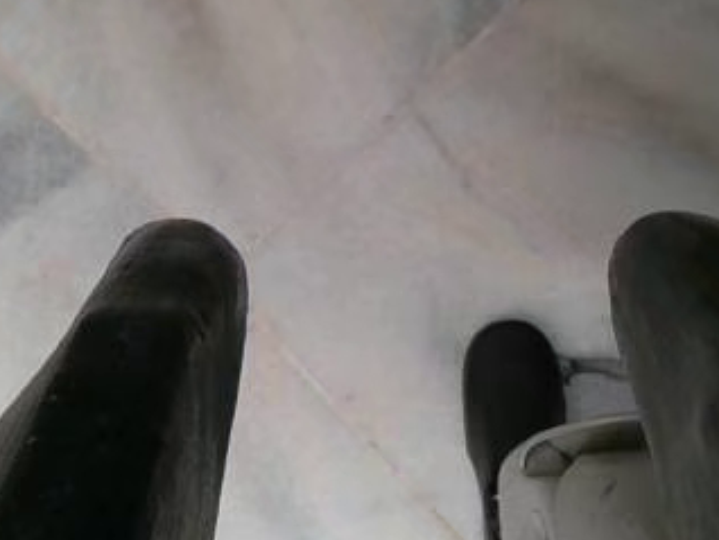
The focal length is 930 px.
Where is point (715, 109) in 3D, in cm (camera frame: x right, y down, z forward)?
(25.3, -11.4, 64.6)

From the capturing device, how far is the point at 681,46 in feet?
2.111

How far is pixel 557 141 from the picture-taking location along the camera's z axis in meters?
0.653

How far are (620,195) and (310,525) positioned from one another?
0.323 metres

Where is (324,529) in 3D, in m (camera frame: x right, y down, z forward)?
(-0.025, 0.186, 0.673)

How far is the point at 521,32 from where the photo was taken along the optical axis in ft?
2.132

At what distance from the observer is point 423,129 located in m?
0.659

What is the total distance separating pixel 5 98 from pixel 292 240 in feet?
0.781

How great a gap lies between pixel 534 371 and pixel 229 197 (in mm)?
246

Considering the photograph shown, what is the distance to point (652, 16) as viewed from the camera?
64.3 cm

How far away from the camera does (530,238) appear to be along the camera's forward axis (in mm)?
660

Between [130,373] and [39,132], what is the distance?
66.0 cm

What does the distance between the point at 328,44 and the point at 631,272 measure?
0.584 metres

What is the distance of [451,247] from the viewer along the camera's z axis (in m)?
0.662

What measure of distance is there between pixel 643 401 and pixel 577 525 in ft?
0.686

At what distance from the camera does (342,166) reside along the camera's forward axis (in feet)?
2.189

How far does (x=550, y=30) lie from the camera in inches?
25.53

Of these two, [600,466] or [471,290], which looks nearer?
[600,466]

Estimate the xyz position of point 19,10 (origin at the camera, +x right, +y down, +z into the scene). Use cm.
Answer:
(-25.2, -19.3, 67.6)

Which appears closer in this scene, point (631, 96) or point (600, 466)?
point (600, 466)
